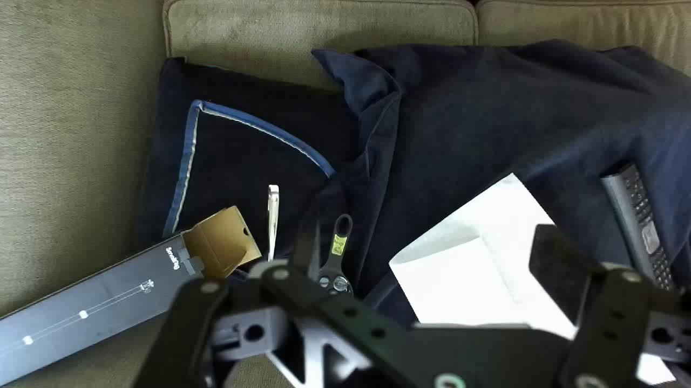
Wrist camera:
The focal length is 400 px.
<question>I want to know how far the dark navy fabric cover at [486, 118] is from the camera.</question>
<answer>Depth: 547 millimetres.</answer>
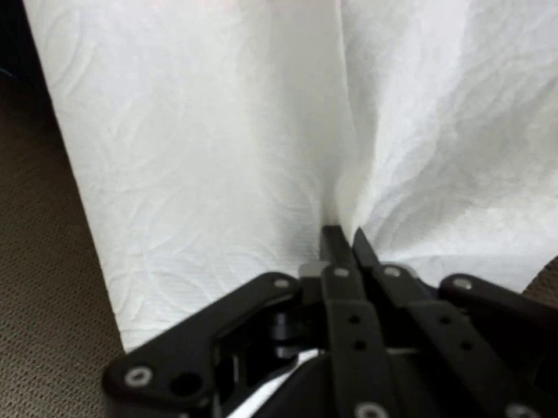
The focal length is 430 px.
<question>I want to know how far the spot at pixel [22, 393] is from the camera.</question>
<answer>Depth: 248 millimetres.</answer>
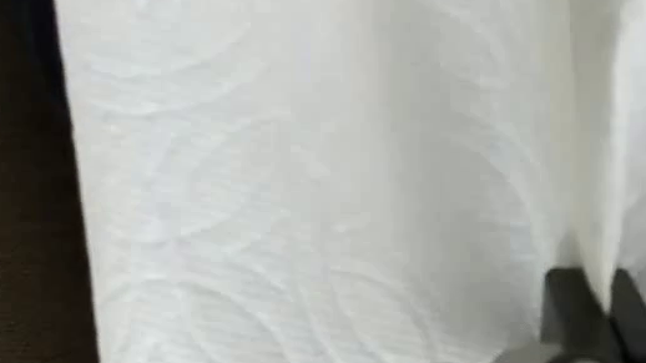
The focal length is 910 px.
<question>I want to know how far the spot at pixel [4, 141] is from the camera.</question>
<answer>Depth: 407 millimetres.</answer>
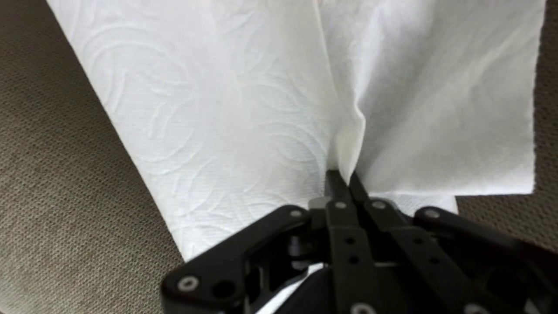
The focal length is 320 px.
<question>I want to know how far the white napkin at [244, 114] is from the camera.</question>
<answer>Depth: 185 millimetres.</answer>
